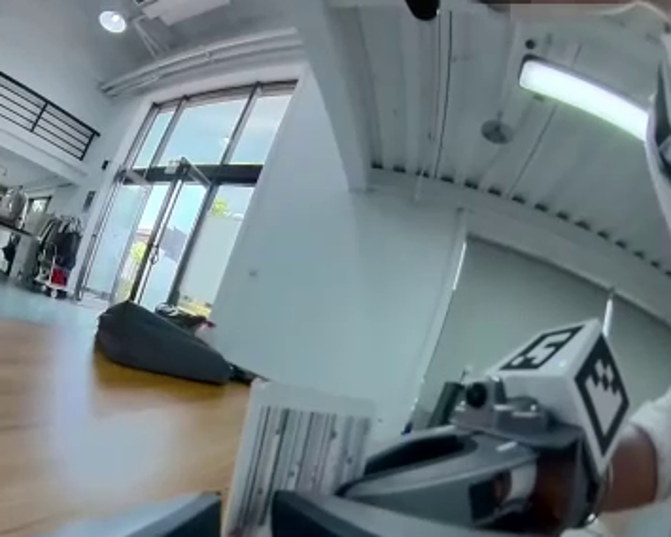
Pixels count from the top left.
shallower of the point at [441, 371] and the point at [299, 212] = point at [441, 371]
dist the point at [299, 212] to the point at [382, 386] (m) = 2.0
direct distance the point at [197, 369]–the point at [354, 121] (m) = 2.3
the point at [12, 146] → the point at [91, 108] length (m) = 1.8
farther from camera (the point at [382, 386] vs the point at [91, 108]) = point at [91, 108]
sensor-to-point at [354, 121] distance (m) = 2.4
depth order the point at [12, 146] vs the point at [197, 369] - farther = point at [12, 146]
